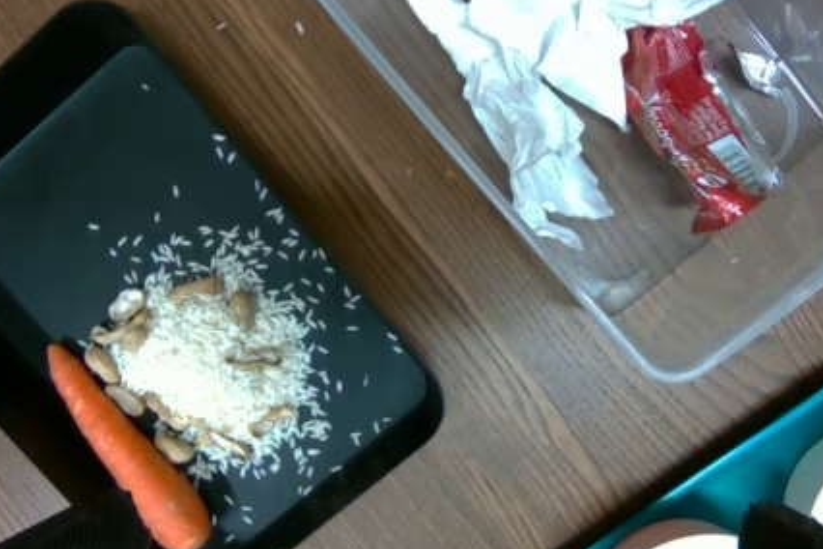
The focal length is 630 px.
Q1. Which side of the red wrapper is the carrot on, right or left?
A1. Left

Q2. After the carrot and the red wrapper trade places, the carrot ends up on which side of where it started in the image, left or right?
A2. Right

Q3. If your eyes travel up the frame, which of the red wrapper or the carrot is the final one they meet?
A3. The red wrapper

